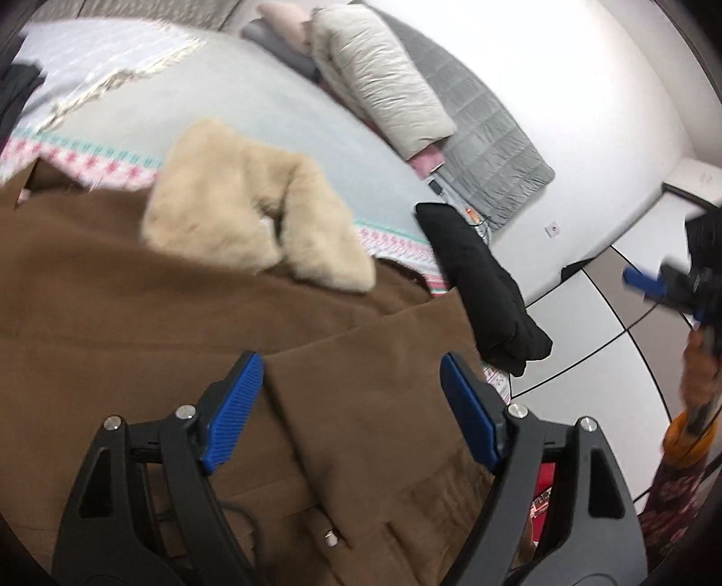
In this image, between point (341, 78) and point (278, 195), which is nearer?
point (278, 195)

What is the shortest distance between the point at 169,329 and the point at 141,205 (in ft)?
0.32

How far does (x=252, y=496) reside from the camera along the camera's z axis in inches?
4.55

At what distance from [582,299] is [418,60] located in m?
1.76

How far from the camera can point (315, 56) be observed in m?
0.89

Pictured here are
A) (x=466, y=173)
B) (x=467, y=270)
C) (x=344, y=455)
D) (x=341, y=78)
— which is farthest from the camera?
(x=466, y=173)

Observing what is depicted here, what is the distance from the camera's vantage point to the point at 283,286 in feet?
0.75

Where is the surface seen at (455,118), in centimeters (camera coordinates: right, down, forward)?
(56.9, -95.5, 126.2)

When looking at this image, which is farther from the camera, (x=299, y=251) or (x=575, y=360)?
(x=575, y=360)

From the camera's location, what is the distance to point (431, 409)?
0.24 metres

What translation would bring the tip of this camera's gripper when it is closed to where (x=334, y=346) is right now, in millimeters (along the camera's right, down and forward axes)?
(-14, 8, 78)

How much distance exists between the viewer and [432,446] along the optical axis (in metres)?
0.22

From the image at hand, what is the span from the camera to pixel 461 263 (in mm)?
562

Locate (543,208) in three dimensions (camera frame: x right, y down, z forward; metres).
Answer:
(1.204, -0.515, 1.402)

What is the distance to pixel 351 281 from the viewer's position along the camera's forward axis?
0.903 feet

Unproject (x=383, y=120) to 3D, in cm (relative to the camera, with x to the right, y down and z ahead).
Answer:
(12.8, -70.6, 99.7)

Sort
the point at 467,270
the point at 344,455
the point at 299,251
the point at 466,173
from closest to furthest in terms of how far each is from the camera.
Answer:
the point at 344,455 → the point at 299,251 → the point at 467,270 → the point at 466,173

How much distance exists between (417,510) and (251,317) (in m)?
0.21

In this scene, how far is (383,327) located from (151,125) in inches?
14.47

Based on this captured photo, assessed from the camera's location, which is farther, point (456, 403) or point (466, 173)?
point (466, 173)

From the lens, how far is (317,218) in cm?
27.1

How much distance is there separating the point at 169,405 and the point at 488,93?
182.1 cm

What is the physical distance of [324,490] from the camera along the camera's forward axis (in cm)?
14.2

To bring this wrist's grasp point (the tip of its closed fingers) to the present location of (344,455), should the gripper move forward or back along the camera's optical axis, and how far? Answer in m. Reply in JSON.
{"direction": "forward", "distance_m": 0.034}

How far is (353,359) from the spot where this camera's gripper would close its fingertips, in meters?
0.09

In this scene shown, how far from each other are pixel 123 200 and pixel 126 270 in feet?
0.21

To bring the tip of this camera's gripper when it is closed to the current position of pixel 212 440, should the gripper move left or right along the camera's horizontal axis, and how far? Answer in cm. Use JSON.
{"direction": "left", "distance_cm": 3.9}
